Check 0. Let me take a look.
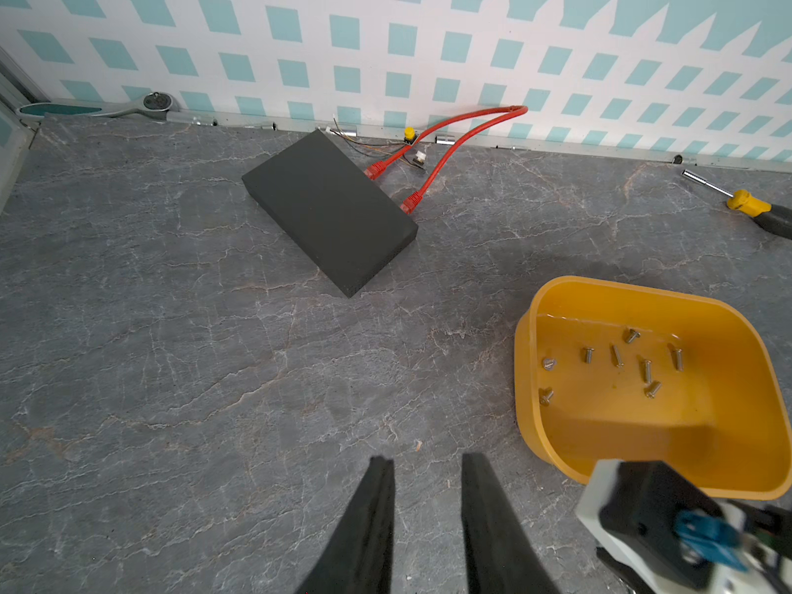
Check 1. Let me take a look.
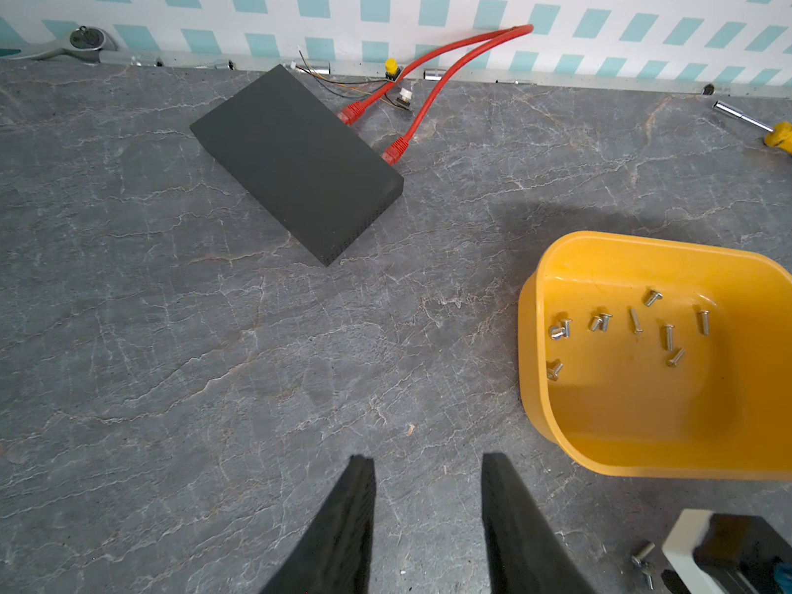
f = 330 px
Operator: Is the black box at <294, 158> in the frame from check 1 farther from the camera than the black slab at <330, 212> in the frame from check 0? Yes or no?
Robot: no
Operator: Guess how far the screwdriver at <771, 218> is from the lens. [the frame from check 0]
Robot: 18.2 inches
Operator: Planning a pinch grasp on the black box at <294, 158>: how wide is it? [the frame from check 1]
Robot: 4.0 inches
